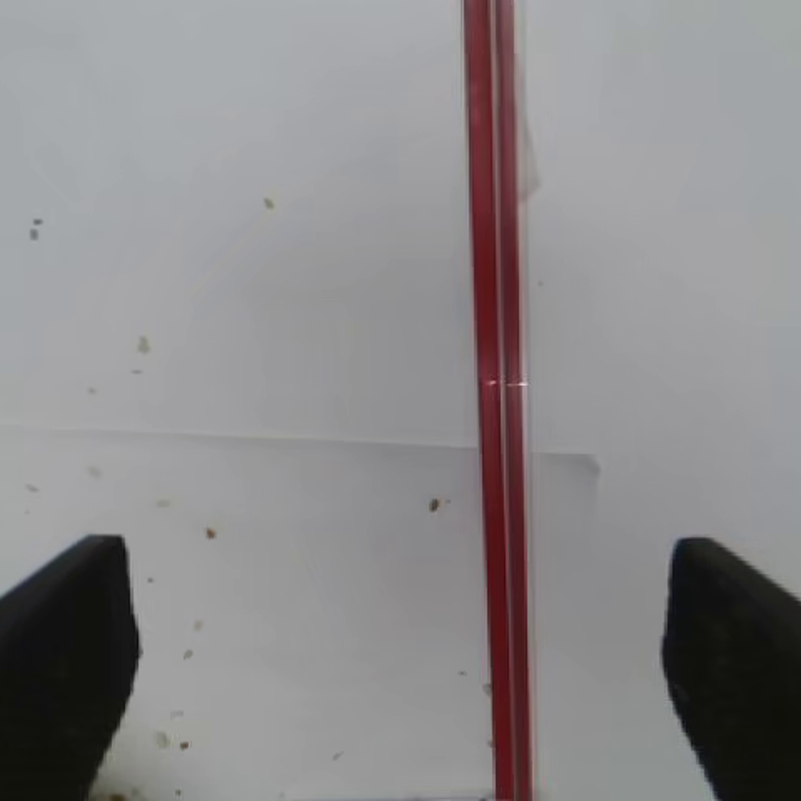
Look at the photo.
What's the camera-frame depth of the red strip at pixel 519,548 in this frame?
21.0 cm
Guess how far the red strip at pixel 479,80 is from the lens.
17.4 cm
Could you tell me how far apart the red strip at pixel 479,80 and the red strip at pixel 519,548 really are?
11.4 cm
